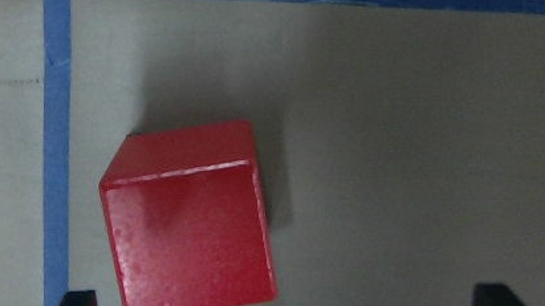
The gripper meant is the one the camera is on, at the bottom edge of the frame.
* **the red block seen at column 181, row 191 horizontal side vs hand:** Left
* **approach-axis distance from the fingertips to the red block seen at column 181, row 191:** 0.030 metres
